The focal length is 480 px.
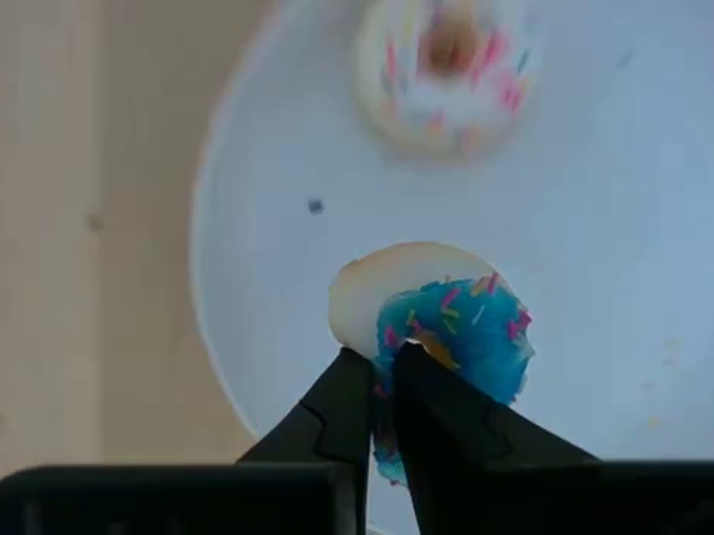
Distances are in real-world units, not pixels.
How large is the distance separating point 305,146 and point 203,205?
0.04 meters

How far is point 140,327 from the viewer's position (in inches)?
6.34

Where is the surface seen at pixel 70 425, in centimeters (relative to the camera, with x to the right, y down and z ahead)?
(-10.6, 5.9, 17.1)

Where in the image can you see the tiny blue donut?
(464, 330)

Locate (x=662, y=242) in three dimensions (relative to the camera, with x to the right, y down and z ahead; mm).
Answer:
(100, -8, 162)

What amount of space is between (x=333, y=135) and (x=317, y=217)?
0.03 metres

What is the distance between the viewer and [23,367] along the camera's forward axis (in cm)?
16.5

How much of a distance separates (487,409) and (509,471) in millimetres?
19

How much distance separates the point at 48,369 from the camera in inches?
6.48

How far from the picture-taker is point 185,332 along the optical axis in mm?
161

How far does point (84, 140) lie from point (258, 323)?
8.0 cm

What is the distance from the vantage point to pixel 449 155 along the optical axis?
0.481 ft

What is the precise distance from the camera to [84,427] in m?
0.17

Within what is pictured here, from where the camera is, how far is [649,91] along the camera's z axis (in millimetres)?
147

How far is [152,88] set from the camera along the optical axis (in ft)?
0.47
